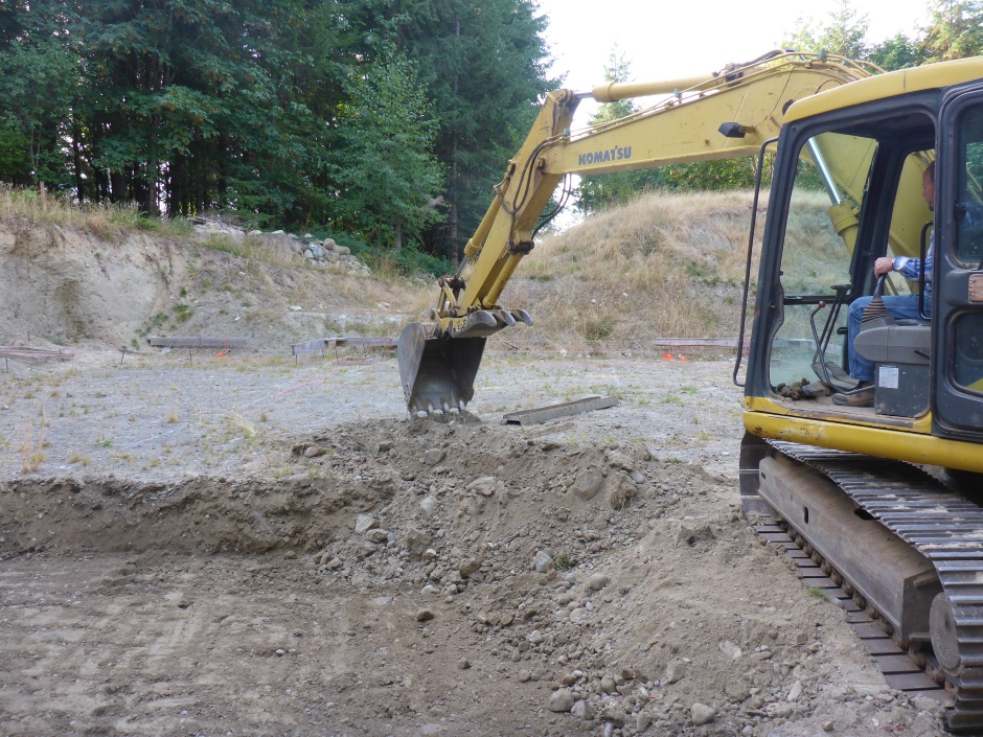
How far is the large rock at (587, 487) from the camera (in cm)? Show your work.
Edge pixels: (572, 487), (602, 487)
Actual size ≈ 20.2 cm
Apparent size = 602 - 572 = 30 px
Focal length ≈ 790 px
Depth = focal length * actual size / apparent size = 790 * 20.2 / 30 = 531.9 cm
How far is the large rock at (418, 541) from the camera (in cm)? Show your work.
Edge pixels: (404, 539), (432, 539)
Actual size ≈ 18.8 cm
Apparent size = 432 - 404 = 28 px
Depth = focal length * actual size / apparent size = 790 * 18.8 / 28 = 530.4 cm
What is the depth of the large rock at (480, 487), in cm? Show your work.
Edge pixels: (467, 486), (496, 486)
Actual size ≈ 20.8 cm
Apparent size = 496 - 467 = 29 px
Depth = focal length * actual size / apparent size = 790 * 20.8 / 29 = 566.6 cm
